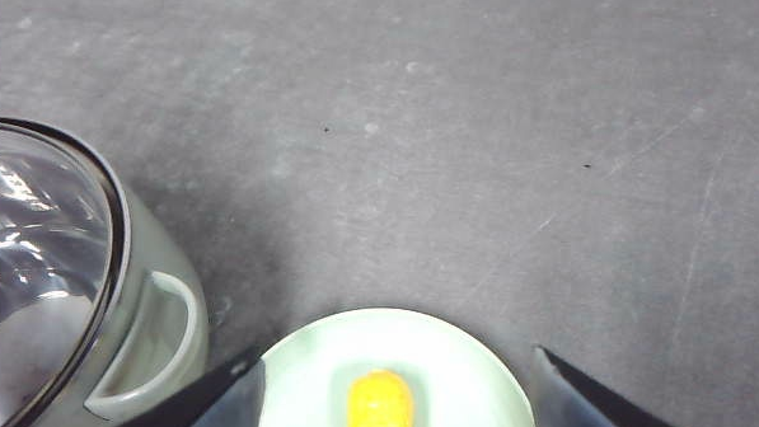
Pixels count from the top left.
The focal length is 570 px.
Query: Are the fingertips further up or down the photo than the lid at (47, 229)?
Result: down
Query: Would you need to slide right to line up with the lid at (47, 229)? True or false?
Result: false
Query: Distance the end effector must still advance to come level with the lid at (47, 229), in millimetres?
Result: 241 mm
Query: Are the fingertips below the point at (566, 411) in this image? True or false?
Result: false
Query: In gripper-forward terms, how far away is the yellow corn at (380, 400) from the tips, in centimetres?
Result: 16.4 cm
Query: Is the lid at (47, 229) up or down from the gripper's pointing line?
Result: down
